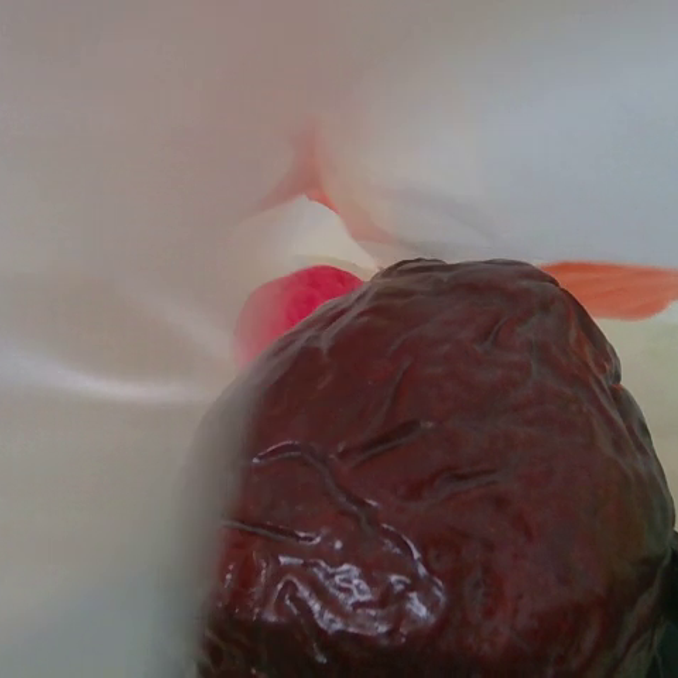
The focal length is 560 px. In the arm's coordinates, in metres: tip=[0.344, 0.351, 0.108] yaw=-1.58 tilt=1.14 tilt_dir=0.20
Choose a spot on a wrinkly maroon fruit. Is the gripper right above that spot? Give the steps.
Wrinkly maroon fruit: at (451, 509)
Going straight down, the gripper lands at: (414, 541)
Offset right in the picture ≈ 0.015 m
Offset up in the picture ≈ -0.004 m
Picture right, in the arm's axes = (cos(yaw), sin(yaw)) = (cos(-1.58), sin(-1.58)) = (-0.009, -1.000)
Picture up, in the arm's axes = (-sin(yaw), cos(yaw)) = (1.000, -0.009)
Move = offset right · picture right + offset up · picture up = 0.015 · (-0.009, -1.000) + (-0.004) · (1.000, -0.009) = (-0.004, -0.015) m
New position = tip + move = (0.344, 0.351) + (-0.004, -0.015) = (0.340, 0.336) m
Distance to move = √((-0.004)² + (-0.015)²) = 0.016 m
Lined up (within 0.02 m)? 0.016 < 0.02, so yes
